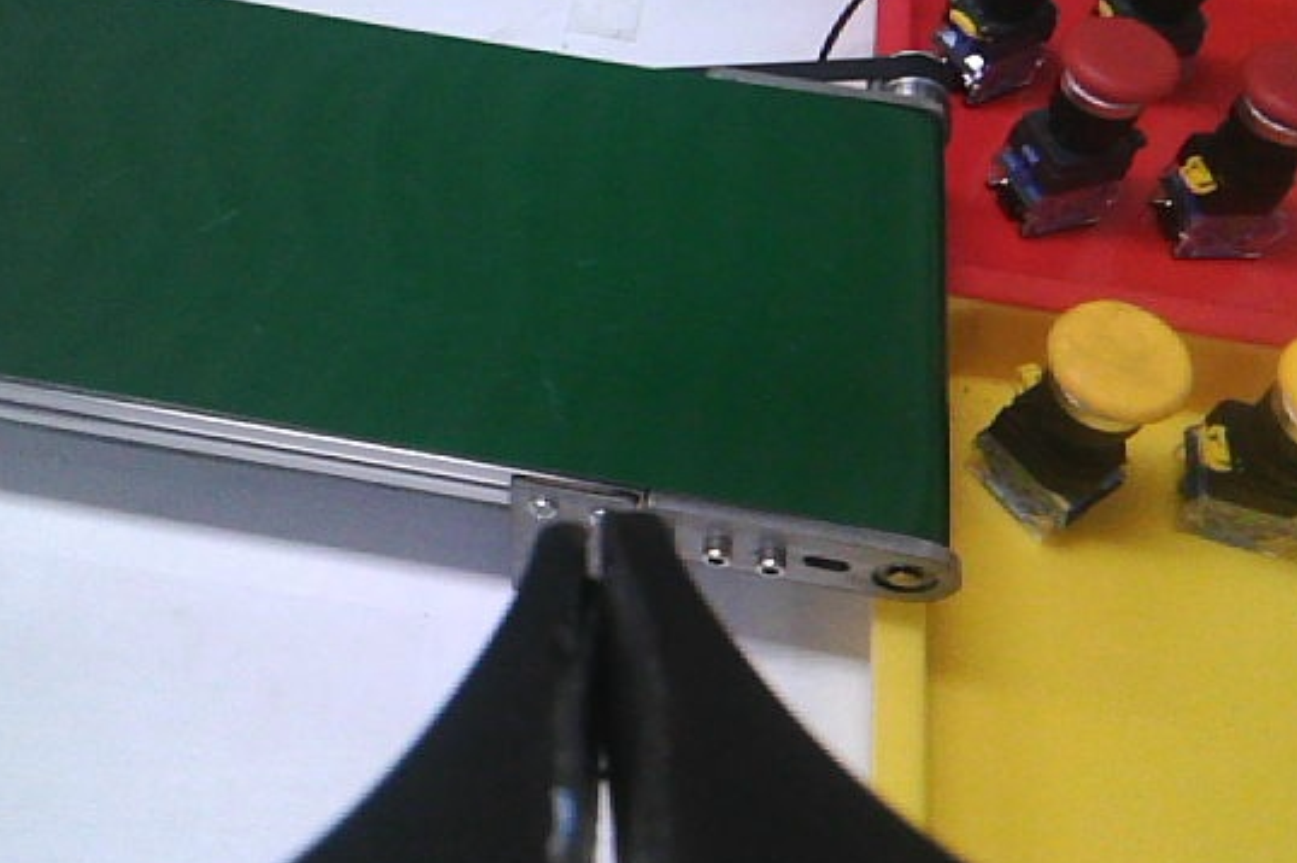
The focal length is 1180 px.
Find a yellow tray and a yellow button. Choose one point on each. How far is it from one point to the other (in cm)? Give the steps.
Yellow tray: at (1131, 712), depth ~ 33.4 cm
Yellow button: at (1119, 365), depth ~ 31.5 cm
Gap in the image plane ~ 9.9 cm
Depth gap = 33.4 - 31.5 = 1.9 cm
Straight-line distance = sqrt(gap in the image plane**2 + depth gap**2) = sqrt(9.9**2 + 1.9**2) = 10.1 cm
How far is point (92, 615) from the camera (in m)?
0.341
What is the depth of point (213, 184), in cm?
34.6
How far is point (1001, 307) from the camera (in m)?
0.383
